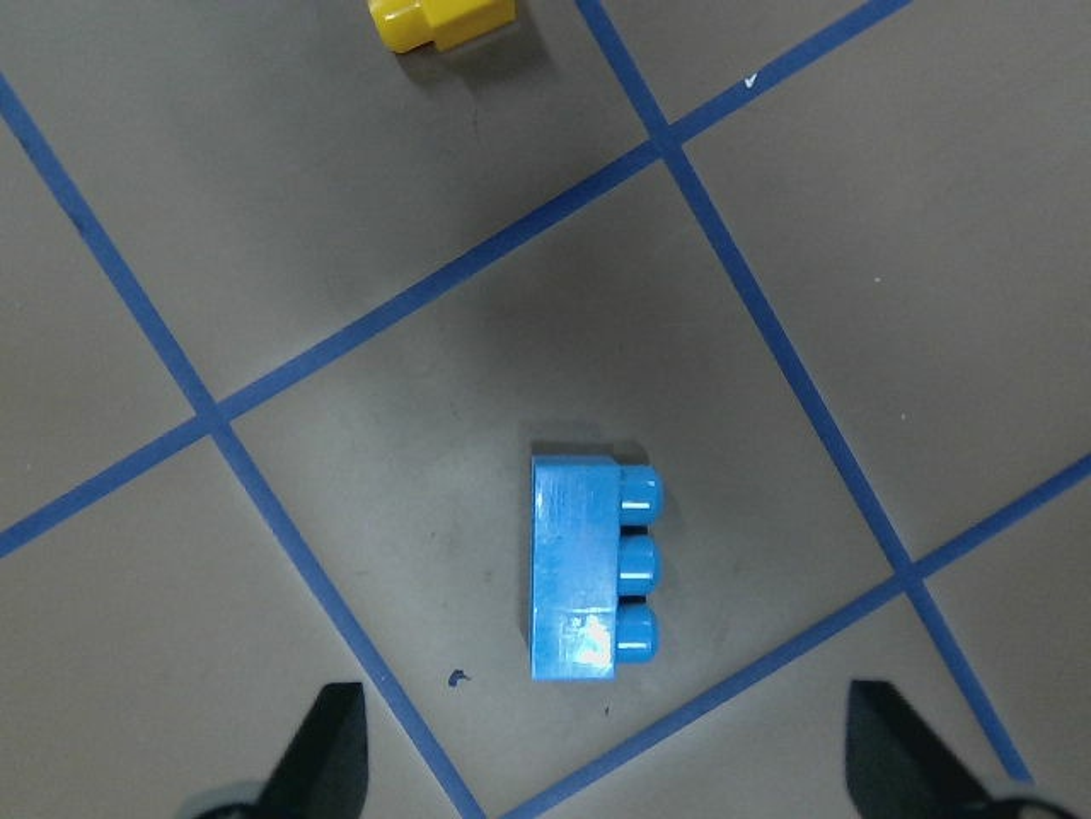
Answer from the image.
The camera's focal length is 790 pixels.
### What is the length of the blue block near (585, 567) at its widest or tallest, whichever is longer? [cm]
9.7 centimetres

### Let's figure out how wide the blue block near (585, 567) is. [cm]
5.6 centimetres

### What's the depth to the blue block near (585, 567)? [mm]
341 millimetres

